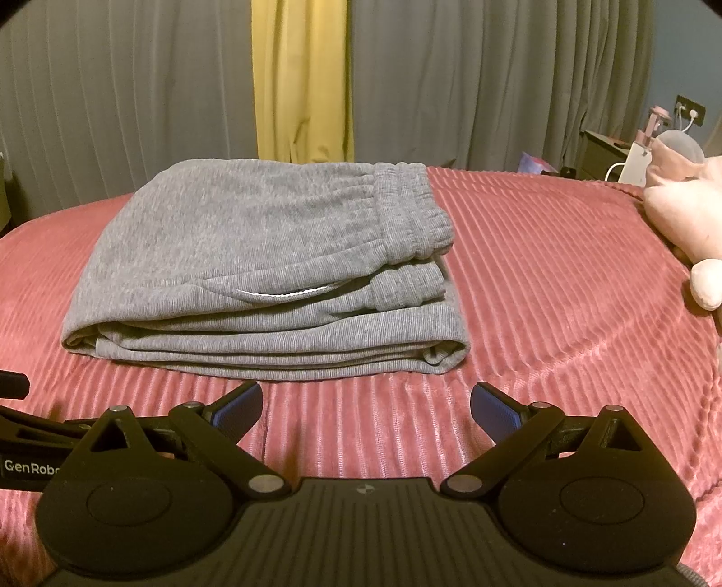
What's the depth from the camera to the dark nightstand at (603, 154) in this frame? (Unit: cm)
115.6 cm.
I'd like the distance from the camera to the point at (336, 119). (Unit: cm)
104.6 cm.
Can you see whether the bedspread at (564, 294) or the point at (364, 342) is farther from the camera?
The bedspread at (564, 294).
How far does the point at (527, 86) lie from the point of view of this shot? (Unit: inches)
41.2 in.
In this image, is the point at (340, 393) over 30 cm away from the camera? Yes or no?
No.
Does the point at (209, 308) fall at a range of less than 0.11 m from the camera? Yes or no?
No.
